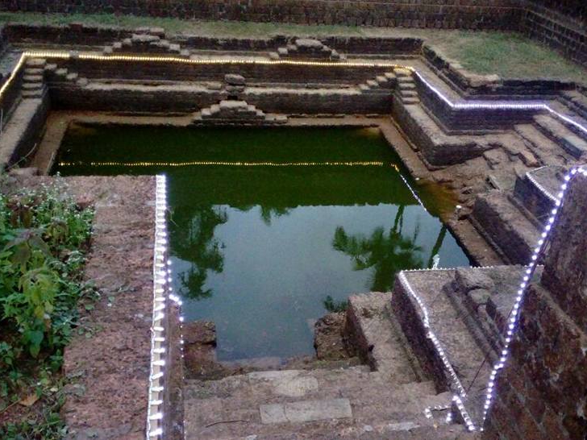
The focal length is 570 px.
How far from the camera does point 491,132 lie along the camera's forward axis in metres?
8.85

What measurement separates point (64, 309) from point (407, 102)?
813 centimetres

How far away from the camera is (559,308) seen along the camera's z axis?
7.88 ft

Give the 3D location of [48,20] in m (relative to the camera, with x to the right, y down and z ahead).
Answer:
(-4.24, -3.46, 10.14)

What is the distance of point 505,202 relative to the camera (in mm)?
6838

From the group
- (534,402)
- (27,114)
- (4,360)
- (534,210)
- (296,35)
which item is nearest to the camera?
(4,360)

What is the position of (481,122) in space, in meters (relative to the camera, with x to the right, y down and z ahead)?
(2.90, -1.51, 8.71)

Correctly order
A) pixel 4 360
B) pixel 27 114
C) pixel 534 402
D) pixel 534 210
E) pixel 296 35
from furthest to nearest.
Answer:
1. pixel 296 35
2. pixel 27 114
3. pixel 534 210
4. pixel 534 402
5. pixel 4 360

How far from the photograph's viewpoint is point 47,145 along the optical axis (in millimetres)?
8168

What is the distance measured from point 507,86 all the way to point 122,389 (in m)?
8.39

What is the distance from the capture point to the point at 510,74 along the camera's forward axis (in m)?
9.37

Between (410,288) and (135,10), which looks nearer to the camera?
(410,288)

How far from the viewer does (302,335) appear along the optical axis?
17.9 ft

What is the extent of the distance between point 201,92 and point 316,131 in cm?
199

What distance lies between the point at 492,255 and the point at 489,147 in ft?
8.42

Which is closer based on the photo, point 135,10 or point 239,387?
point 239,387

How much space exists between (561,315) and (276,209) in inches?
208

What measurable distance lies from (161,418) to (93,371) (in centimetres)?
29

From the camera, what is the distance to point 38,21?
1004 centimetres

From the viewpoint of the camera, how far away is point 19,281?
2.18 meters

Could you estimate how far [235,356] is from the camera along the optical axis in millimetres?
5183

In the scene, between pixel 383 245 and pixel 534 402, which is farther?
pixel 383 245

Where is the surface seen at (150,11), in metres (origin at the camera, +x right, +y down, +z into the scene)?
(-2.69, -3.93, 10.95)
